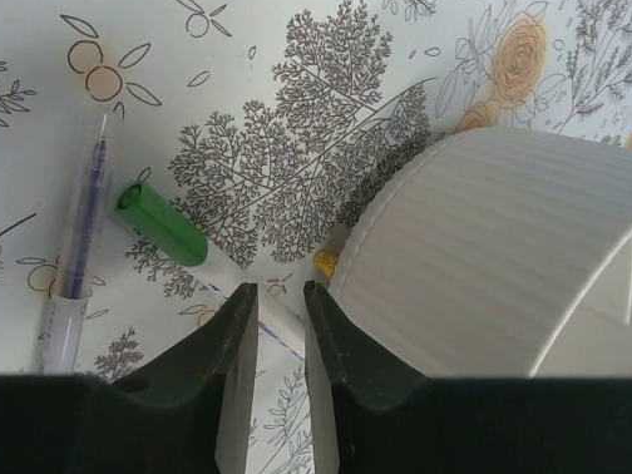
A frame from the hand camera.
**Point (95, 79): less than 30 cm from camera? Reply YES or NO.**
YES

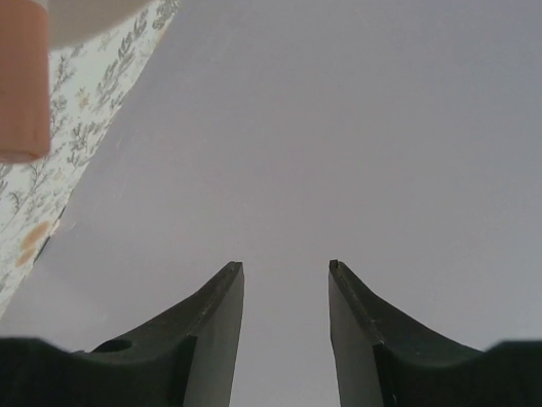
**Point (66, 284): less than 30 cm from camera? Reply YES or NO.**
NO

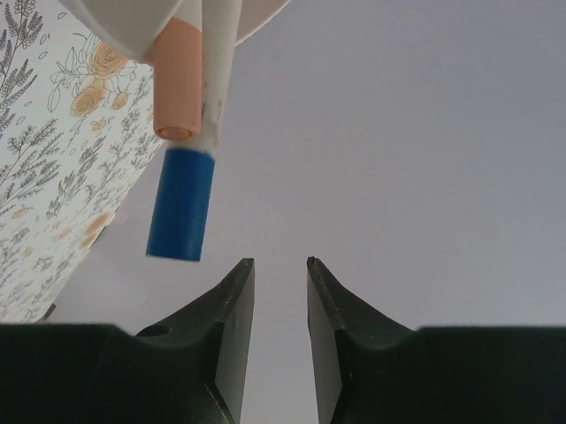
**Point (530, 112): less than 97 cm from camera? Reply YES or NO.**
YES

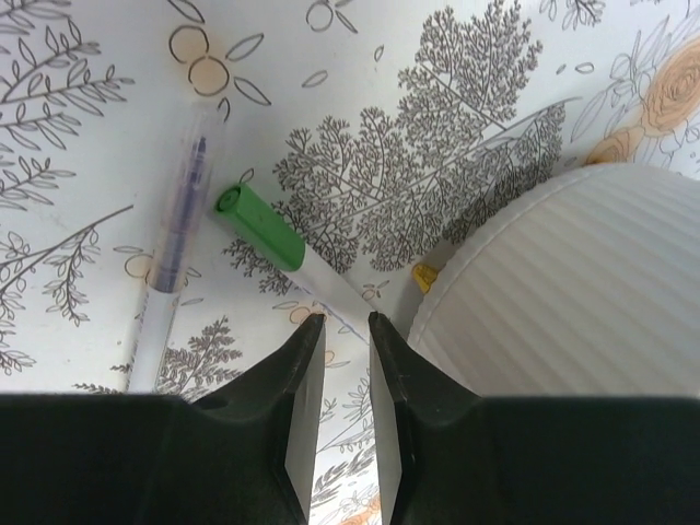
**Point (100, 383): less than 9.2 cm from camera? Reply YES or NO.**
NO

